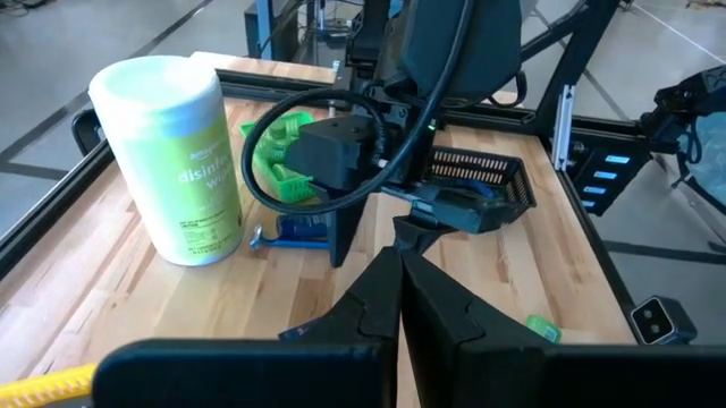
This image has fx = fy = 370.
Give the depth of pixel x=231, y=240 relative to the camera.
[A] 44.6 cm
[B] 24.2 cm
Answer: A
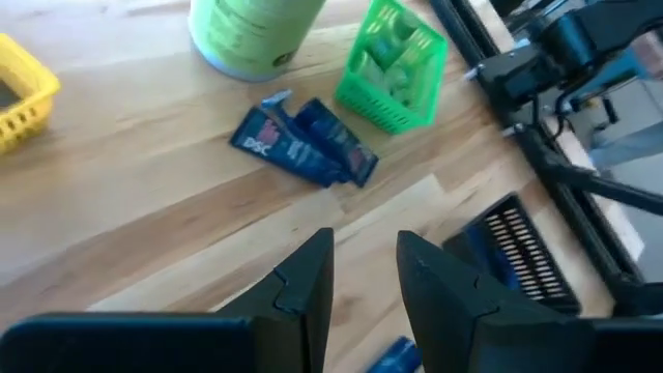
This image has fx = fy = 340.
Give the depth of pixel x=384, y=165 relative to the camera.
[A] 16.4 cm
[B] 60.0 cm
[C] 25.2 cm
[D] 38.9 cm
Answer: D
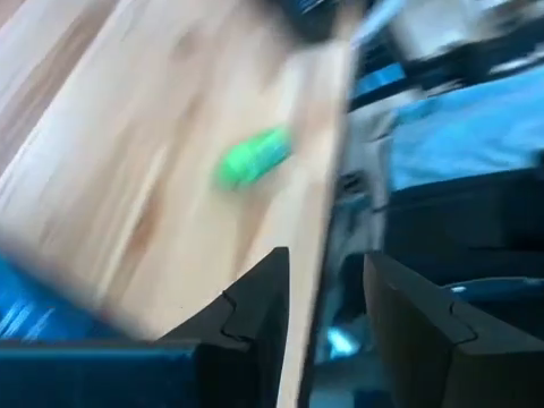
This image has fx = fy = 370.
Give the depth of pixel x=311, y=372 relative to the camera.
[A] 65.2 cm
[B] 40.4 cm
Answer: B
